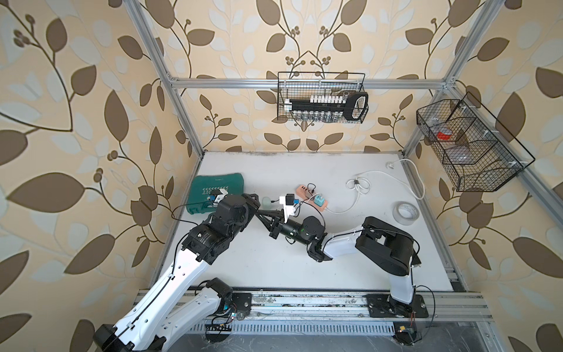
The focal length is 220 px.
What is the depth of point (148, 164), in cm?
85.5
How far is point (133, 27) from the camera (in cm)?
76.3
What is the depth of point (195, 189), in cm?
102.1
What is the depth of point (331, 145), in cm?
122.5
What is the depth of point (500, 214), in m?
0.71
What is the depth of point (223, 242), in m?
0.50
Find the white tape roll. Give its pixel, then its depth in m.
(405, 213), 0.974 m
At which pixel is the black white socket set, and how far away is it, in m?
(352, 105), 0.848 m
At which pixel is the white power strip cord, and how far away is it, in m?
(358, 185), 1.034 m
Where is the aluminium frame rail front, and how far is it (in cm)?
(273, 311), 74.1 cm
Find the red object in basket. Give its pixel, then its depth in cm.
(444, 134), 81.3 cm
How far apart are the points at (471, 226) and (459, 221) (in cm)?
6.0
